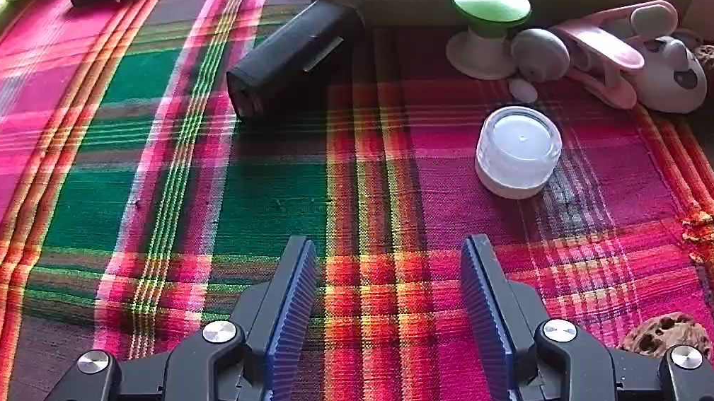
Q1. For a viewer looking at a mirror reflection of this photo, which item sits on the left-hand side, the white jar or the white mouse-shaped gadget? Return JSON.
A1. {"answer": "the white mouse-shaped gadget"}

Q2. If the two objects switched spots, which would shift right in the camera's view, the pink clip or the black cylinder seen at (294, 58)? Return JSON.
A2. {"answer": "the black cylinder"}

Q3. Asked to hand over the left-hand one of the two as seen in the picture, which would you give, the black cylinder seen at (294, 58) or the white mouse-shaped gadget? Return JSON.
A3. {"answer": "the black cylinder"}

